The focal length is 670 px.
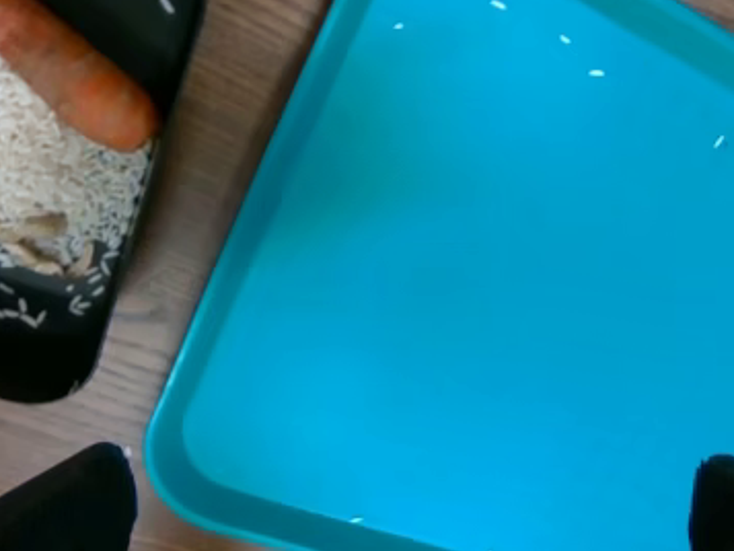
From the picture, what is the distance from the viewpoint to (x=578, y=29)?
26.8 cm

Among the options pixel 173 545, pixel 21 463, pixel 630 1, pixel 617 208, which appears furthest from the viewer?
pixel 173 545

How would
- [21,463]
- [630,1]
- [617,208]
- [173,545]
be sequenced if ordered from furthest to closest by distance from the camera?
[173,545] → [21,463] → [617,208] → [630,1]

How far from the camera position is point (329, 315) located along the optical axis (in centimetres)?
30.8

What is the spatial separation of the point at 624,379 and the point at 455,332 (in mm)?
95

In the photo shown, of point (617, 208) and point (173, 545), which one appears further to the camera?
point (173, 545)

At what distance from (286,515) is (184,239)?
151 millimetres

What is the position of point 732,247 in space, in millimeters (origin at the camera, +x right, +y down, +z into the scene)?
(178, -13, 312)

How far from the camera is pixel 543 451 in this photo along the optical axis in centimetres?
34.8

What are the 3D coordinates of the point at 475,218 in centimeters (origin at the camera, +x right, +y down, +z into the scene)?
(4.9, -2.5, 29.6)

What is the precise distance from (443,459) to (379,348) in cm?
7.3

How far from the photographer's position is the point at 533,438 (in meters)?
0.34

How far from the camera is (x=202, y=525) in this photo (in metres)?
0.33

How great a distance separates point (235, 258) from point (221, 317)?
3.0cm

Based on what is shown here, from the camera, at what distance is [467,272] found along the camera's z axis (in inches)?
12.04

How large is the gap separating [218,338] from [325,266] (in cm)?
5.9

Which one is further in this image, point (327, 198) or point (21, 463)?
point (21, 463)

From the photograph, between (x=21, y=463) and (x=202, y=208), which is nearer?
(x=202, y=208)

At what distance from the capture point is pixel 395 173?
28.5 centimetres

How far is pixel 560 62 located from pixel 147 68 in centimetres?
16.6

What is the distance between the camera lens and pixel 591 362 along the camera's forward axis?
1.082 feet

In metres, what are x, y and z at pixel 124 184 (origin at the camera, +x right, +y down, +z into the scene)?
(-0.095, -0.036, 0.269)

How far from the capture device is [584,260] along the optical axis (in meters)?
0.31
